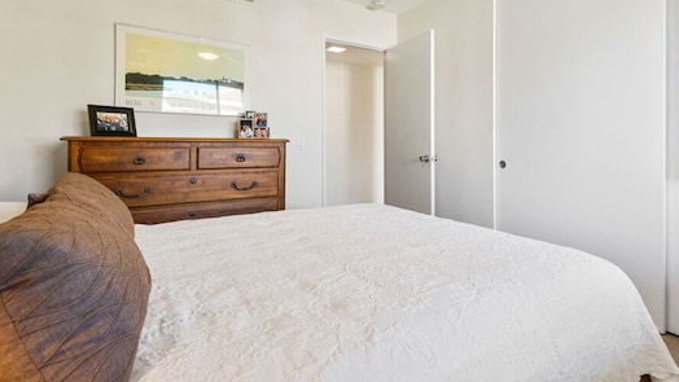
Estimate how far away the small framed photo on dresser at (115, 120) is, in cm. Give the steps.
Edges: (88, 120), (135, 121)
True size ≈ 31.4 cm
Apparent size = √((135 − 88)² + (121 − 120)²) = 47 px
Focal length ≈ 360 px
Distance from the camera = focal length × true size / apparent size = 360 × 31.4 / 47 = 240.5 cm
